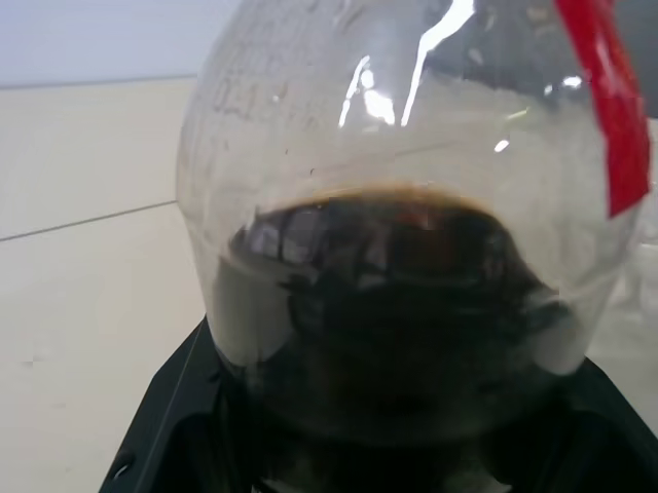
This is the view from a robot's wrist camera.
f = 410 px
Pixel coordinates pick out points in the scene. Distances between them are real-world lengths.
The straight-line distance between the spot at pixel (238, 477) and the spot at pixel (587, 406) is 2 inches.
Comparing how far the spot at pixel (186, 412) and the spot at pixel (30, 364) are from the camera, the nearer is the spot at pixel (186, 412).
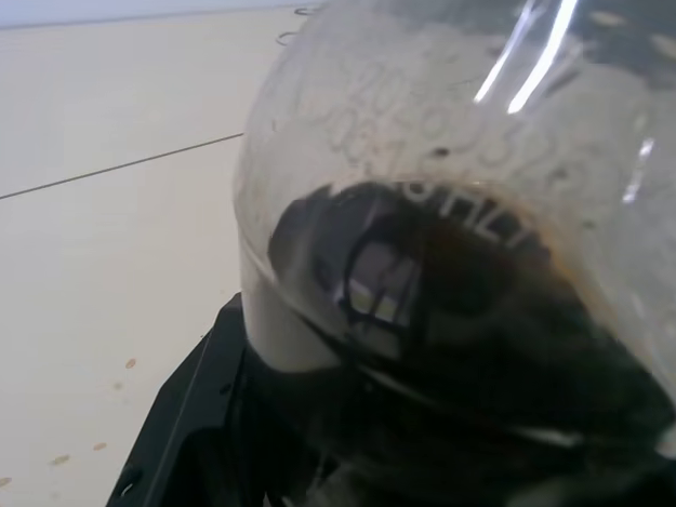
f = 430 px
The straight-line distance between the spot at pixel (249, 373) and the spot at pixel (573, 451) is 2 inches.
